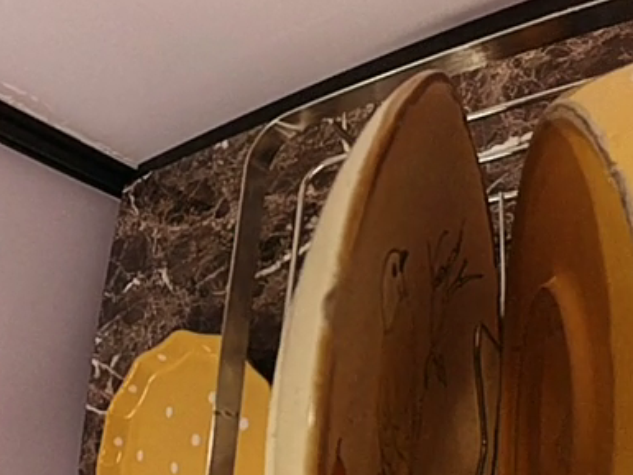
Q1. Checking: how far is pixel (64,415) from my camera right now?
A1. Estimated at 502 mm.

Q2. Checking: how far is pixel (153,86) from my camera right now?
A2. Estimated at 464 mm.

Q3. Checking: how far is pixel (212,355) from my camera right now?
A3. Estimated at 366 mm.

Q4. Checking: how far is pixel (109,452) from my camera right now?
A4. Estimated at 398 mm.

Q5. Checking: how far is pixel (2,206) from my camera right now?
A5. Estimated at 498 mm.

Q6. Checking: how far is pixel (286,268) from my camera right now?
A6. Estimated at 373 mm.

